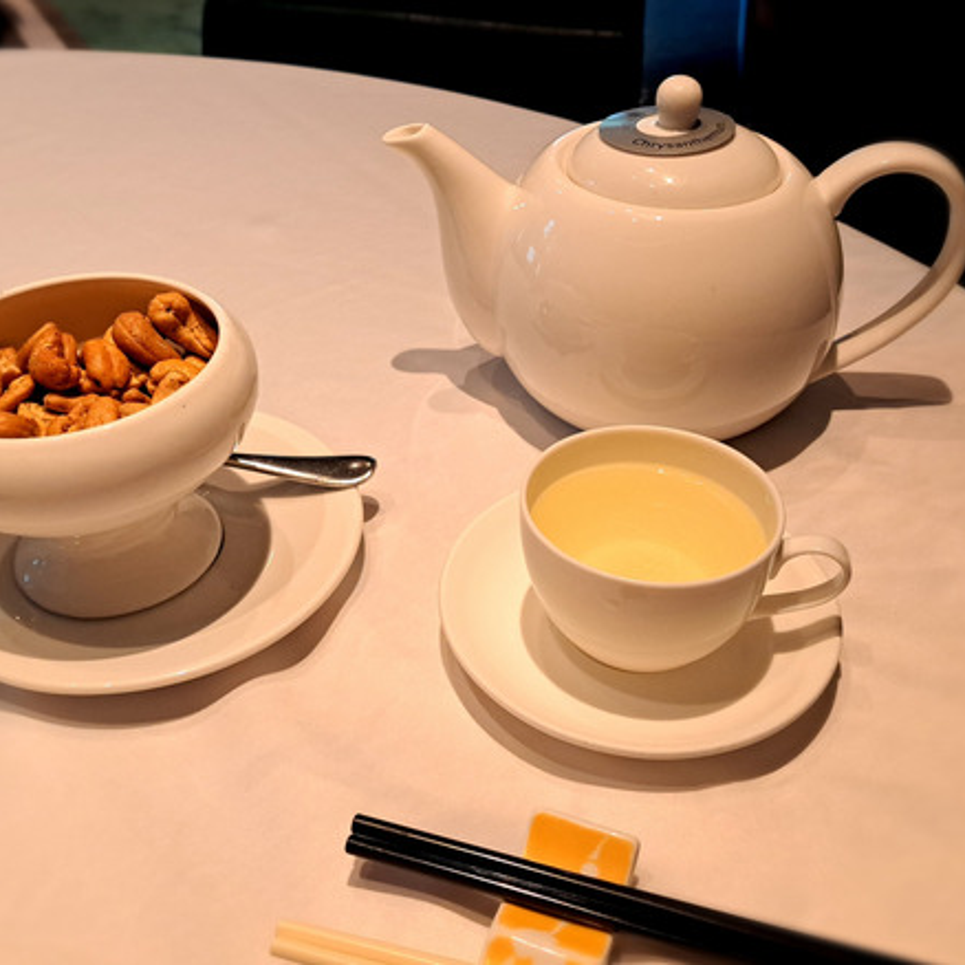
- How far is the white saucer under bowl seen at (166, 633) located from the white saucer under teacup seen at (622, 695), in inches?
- 6.2 inches.
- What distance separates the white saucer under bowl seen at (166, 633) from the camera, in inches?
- 18.3 inches.
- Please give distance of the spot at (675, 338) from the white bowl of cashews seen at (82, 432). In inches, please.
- 8.5 inches.
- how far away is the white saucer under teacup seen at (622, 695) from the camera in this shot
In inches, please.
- 17.3 inches.
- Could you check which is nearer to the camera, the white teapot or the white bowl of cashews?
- The white bowl of cashews.
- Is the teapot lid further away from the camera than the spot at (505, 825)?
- Yes.
